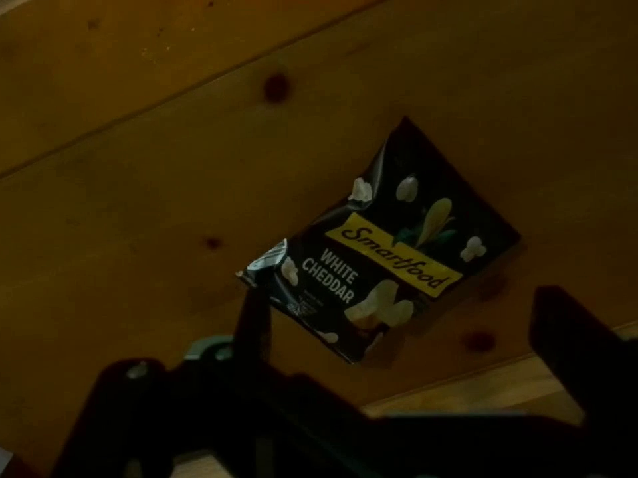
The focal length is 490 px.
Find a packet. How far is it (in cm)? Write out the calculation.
Location: (411, 234)
Endpoints: (303, 326), (462, 178)
Size in the image = √((462 − 303)² + (326 − 178)²) = 217 px
Actual size ≈ 14.7 cm
Distance = focal length × actual size / size in the image = 490 × 14.7 / 217 = 33.2 cm
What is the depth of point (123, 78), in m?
0.30
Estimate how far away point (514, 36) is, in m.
0.29
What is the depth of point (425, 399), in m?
0.42
